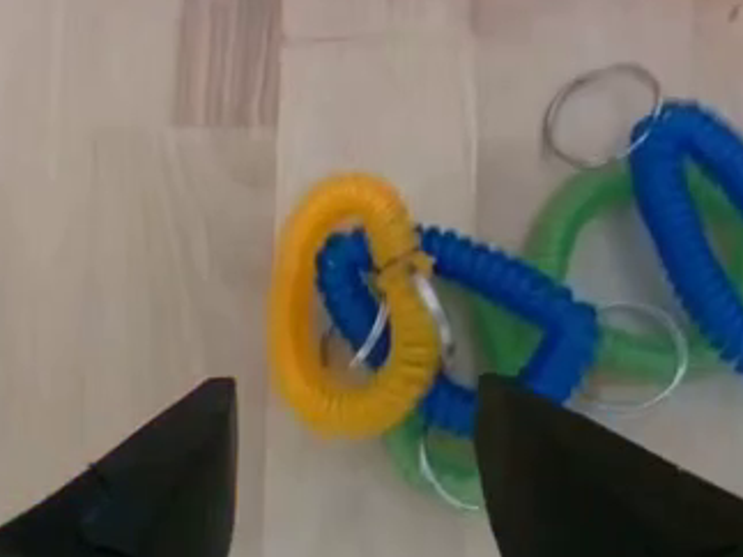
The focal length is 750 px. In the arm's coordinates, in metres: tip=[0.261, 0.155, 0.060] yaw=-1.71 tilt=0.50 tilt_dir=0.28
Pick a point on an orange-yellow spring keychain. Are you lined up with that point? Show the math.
Orange-yellow spring keychain: at (346, 410)
Going straight down, the gripper lands at: (380, 391)
Gap right in the picture ≈ -0.007 m
Gap up in the picture ≈ -0.005 m
Picture right, in the arm's axes = (cos(yaw), sin(yaw)) = (cos(-1.71), sin(-1.71)) = (-0.139, -0.990)
Picture up, in the arm's axes = (-sin(yaw), cos(yaw)) = (0.990, -0.139)
Move = gap right × picture right + gap up × picture up = -0.007 × (-0.139, -0.990) + (-0.005) × (0.990, -0.139) = (-0.004, 0.008) m
Target = tip + move = (0.261, 0.155) + (-0.004, 0.008) = (0.257, 0.163) m
Distance to move = √((-0.004)² + 0.008²) = 0.009 m
Lined up (within 0.02 m)? 0.009 < 0.02, so yes
